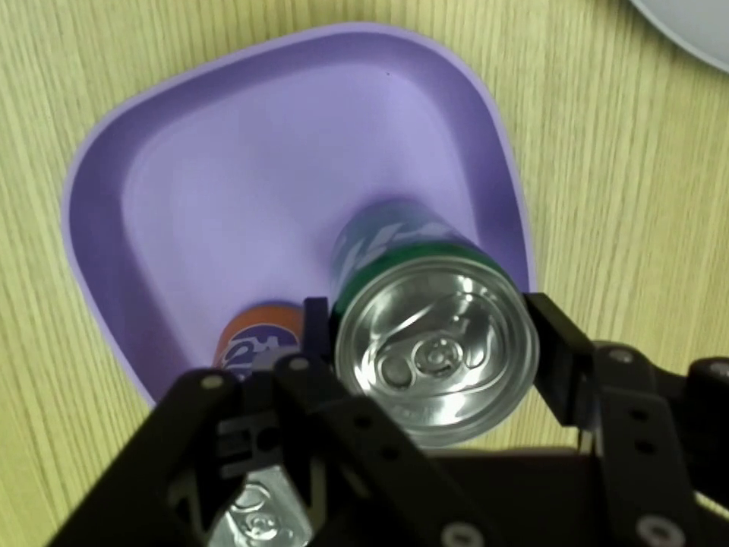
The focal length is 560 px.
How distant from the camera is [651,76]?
244 millimetres

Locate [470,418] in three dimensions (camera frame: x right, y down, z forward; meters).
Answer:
(0.029, 0.040, 0.157)

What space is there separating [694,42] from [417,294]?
17.5 cm

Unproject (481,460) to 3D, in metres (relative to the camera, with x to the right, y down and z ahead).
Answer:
(0.020, 0.033, 0.098)

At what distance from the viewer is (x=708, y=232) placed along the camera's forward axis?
27.5 centimetres

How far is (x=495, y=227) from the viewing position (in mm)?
252

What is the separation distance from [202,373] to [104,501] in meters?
0.036

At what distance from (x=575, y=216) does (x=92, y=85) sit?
0.724 feet

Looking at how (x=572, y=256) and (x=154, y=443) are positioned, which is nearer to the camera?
(x=154, y=443)

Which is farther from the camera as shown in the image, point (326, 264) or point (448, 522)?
point (326, 264)

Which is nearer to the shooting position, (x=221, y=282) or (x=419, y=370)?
(x=419, y=370)

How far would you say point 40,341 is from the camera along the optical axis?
0.266 m

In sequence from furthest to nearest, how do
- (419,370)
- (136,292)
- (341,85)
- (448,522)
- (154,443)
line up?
(136,292)
(341,85)
(419,370)
(154,443)
(448,522)

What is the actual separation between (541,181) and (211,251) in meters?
0.153

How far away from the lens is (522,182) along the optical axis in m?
0.257

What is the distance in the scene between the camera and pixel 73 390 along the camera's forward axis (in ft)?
0.915

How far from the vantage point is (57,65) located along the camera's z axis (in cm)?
22.0

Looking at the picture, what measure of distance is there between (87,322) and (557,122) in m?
0.237

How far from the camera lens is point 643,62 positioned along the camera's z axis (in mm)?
241

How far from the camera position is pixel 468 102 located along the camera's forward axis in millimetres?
234

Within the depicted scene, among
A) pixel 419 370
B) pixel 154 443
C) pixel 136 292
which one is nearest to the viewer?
pixel 154 443

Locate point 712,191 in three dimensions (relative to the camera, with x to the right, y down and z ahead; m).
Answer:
(0.158, -0.038, 0.267)

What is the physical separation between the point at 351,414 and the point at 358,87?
0.542ft
